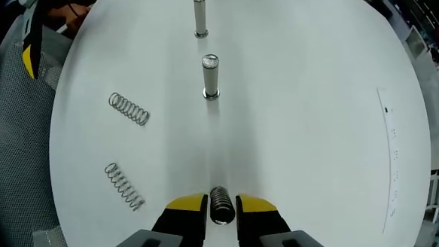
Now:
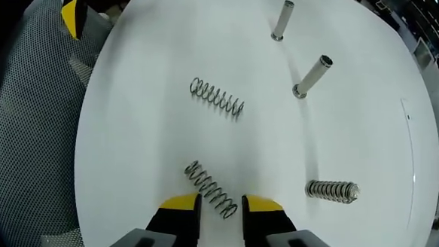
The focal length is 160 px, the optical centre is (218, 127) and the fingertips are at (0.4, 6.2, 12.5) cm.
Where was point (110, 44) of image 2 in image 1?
[69, 62]
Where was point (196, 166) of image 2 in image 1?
[115, 167]
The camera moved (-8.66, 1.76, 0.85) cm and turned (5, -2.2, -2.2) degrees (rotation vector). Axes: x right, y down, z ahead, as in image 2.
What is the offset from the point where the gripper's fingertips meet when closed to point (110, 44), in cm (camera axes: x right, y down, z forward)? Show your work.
Same point in image 1: (69, 62)
Lens distortion: too large to triangulate
Estimated depth ≈ 18.0 cm
Right of the camera ≈ -16.6 cm
Down from the camera ≈ -12.7 cm
From the fingertips = (right, down, depth) - fingertips = (-16.6, -12.7, 18.0) - (0.4, 6.2, 12.5) = (-17.0, -18.9, 5.5) cm
Would the fingertips close on that exact spot? no
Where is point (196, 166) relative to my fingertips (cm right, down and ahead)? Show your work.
Same point in image 1: (115, 167)
Lens distortion: too large to triangulate
Estimated depth ≈ 13.2 cm
Right of the camera ≈ -1.9 cm
Down from the camera ≈ 3.4 cm
From the fingertips = (right, down, depth) - fingertips = (-1.9, 3.4, 13.2) - (0.4, 6.2, 12.5) = (-2.3, -2.8, 0.7) cm
Would the fingertips close on that exact spot? no
